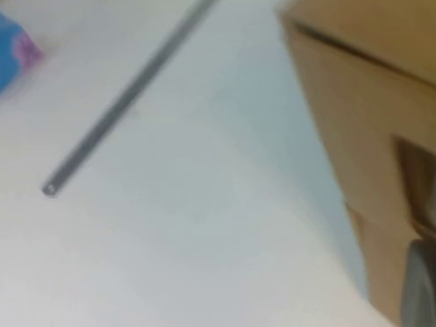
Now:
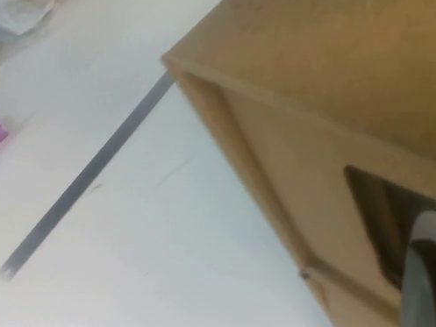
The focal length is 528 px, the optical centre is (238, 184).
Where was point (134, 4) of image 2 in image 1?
out of view
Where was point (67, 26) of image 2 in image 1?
out of view
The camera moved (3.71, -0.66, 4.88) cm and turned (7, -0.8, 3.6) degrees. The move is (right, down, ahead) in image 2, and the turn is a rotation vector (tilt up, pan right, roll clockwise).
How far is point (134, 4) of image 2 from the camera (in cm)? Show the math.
Same point in image 1: out of view, so can't triangulate
Depth ≈ 78.2 cm
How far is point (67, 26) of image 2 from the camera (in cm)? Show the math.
Same point in image 1: out of view, so can't triangulate
Depth ≈ 82.0 cm
